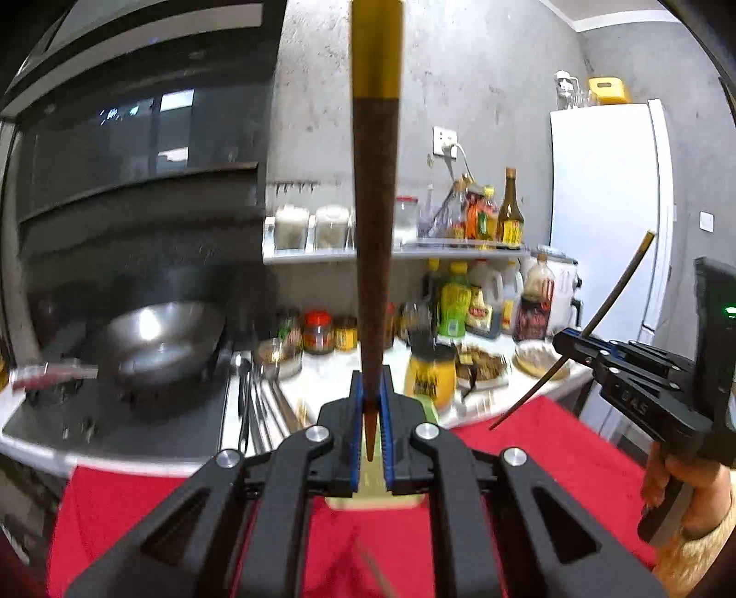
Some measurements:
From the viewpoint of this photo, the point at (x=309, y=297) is 766 mm away.
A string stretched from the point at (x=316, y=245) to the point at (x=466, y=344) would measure 489 mm.
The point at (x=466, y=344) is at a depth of 768 mm.
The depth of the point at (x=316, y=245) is 651 mm.
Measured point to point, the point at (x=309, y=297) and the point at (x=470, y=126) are 759 mm apart.
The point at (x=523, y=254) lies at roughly 797 mm from the camera.
